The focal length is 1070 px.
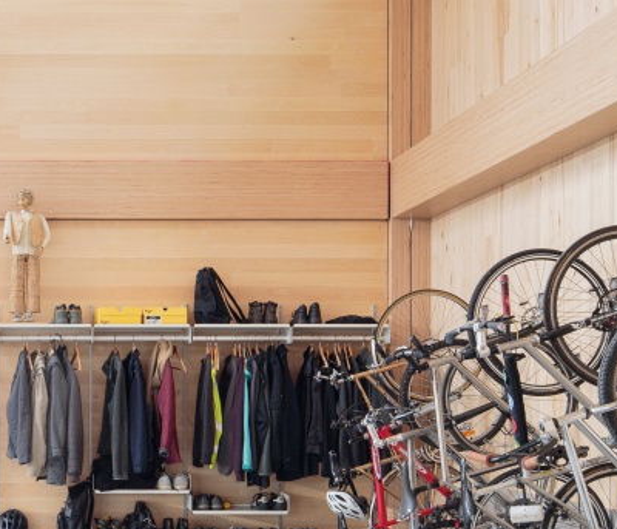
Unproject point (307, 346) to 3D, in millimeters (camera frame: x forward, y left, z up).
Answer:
(7045, 6, -539)

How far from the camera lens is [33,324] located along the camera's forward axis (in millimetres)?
6599

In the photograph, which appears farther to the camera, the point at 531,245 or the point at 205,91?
the point at 205,91

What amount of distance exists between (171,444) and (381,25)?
3.15 meters

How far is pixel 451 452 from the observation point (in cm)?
494

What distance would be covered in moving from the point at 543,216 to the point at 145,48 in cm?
311

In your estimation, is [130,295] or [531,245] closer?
[531,245]

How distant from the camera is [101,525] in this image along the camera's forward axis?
22.0 ft

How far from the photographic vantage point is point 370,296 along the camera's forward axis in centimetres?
721

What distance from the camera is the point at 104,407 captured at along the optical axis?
6.79 m

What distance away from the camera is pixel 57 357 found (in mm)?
6694

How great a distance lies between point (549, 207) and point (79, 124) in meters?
3.32

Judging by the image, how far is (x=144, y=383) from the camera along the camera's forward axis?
6693mm

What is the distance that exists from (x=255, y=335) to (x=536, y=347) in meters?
3.15

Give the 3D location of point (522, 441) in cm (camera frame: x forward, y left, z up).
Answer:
(422, -83, -69)

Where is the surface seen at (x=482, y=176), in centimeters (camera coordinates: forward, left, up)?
(573, -91, 46)

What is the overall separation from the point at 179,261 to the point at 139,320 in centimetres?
60

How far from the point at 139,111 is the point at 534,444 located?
404cm

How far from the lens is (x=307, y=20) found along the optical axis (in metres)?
7.30

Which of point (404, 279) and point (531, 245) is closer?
point (531, 245)

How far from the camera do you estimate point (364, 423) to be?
16.7 feet
